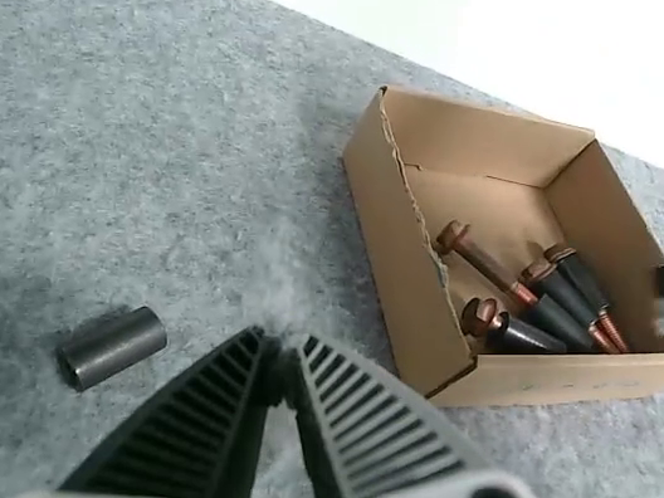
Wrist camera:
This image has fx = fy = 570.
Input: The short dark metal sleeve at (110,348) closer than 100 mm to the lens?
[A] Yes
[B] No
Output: B
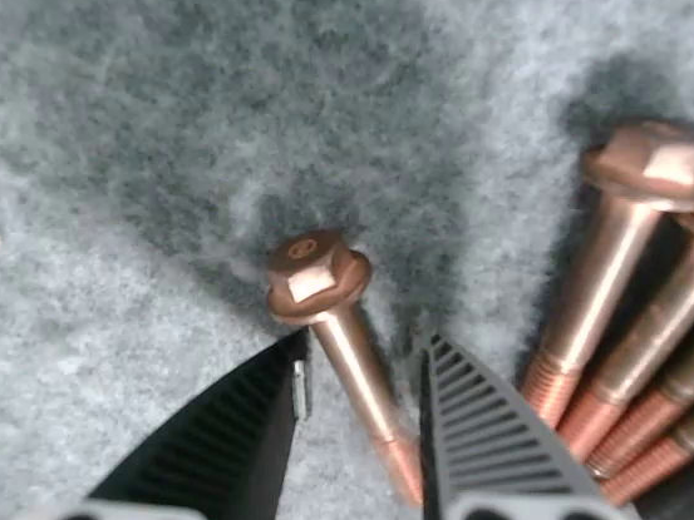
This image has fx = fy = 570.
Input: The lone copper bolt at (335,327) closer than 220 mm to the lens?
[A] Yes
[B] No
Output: A
